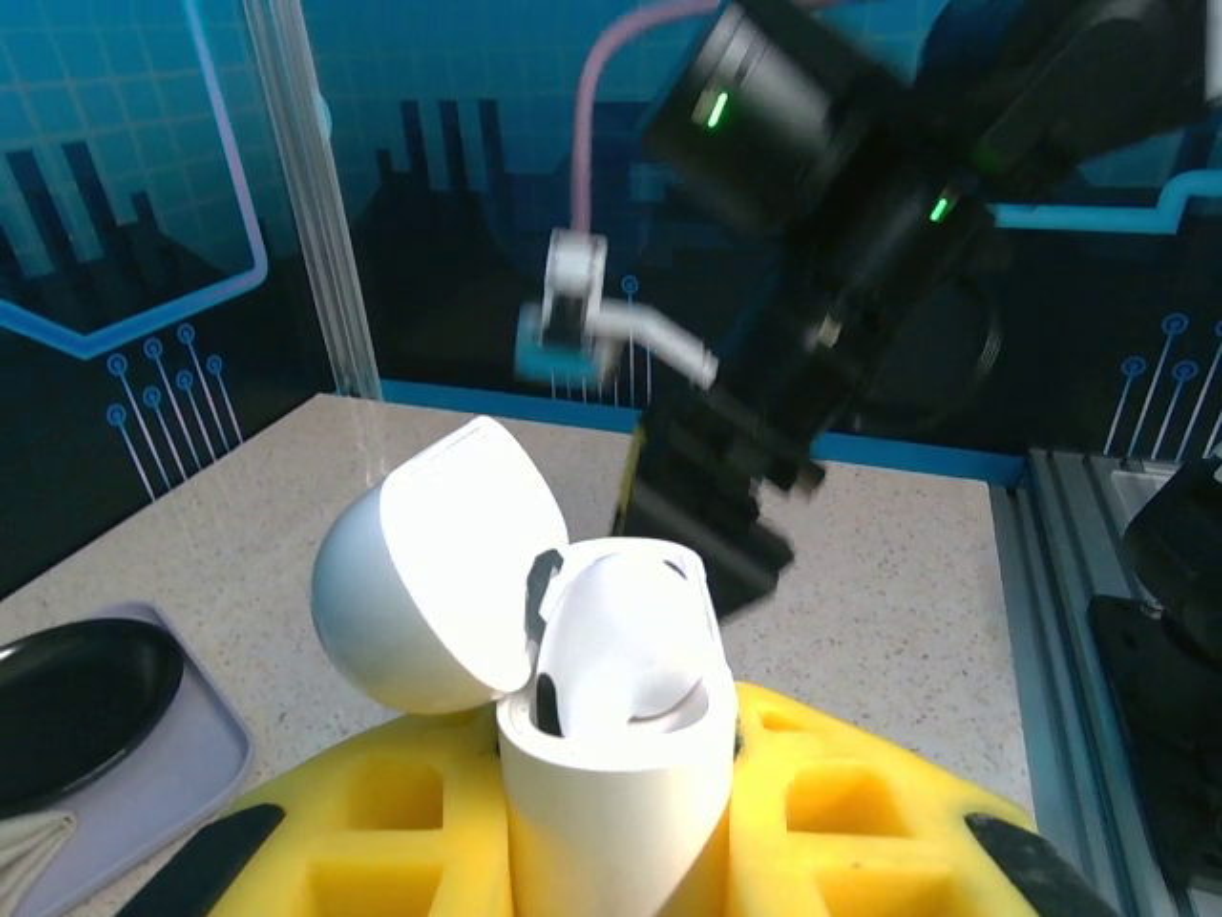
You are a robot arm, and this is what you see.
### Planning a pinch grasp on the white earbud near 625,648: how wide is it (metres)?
My estimate is 0.016 metres.

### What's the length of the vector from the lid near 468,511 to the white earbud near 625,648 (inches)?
It's about 0.8 inches.

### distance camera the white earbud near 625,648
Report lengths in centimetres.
Roughly 6.3 centimetres from the viewpoint.

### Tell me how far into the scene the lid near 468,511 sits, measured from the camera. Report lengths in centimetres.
Estimated at 7.2 centimetres.

